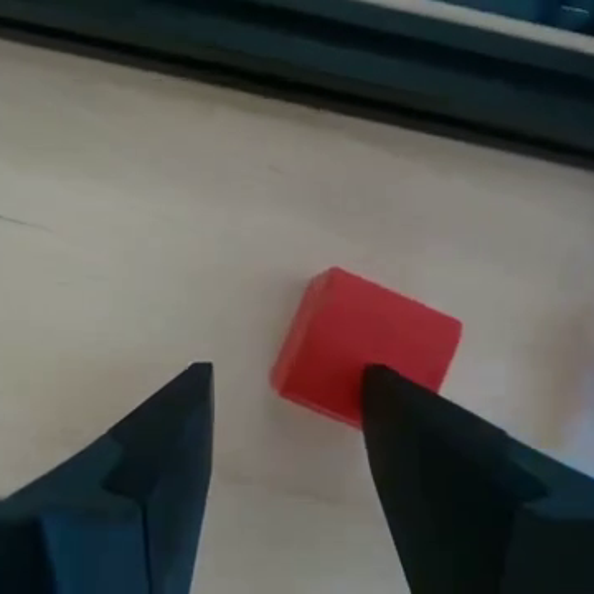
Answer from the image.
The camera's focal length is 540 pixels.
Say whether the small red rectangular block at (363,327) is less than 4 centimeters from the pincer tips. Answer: Yes
